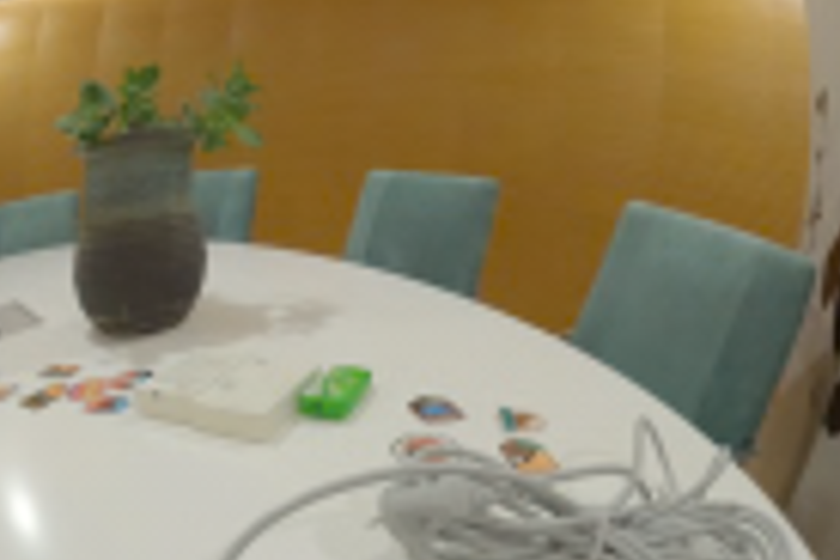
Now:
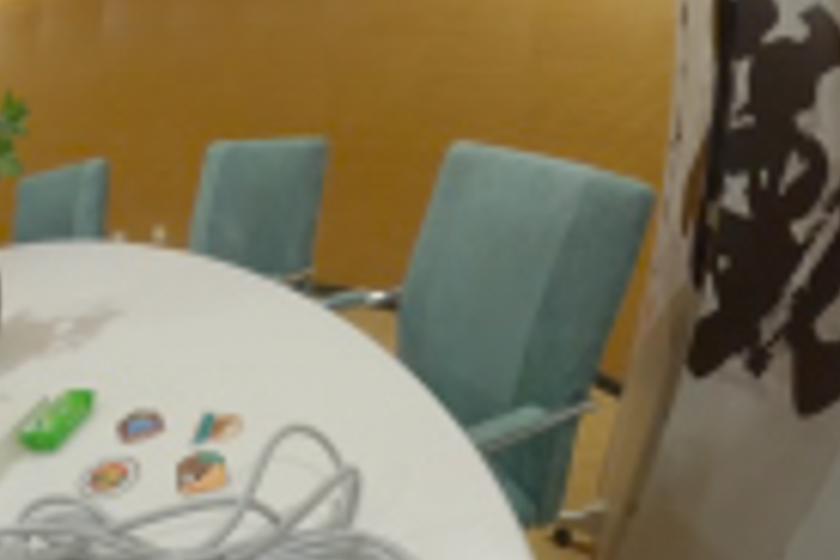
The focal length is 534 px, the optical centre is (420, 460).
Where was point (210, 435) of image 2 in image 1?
[515, 426]
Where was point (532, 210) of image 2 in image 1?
[711, 271]
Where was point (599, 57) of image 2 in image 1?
[722, 128]
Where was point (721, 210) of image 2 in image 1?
out of view
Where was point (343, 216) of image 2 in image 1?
hidden
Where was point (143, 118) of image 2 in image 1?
[268, 140]
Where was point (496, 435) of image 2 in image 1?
hidden
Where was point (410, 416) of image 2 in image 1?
[676, 433]
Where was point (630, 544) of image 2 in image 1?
out of view
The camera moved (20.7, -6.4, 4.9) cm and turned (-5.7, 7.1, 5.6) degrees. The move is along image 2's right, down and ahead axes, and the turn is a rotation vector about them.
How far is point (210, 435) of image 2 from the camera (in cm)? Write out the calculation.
Match in image 1: (515, 426)
Lens distortion: too large to triangulate
Depth by eye ≈ 44.6 cm
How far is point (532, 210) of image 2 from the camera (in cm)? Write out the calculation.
Match in image 1: (711, 271)
Lens distortion: too large to triangulate
Depth by eye ≈ 80.4 cm
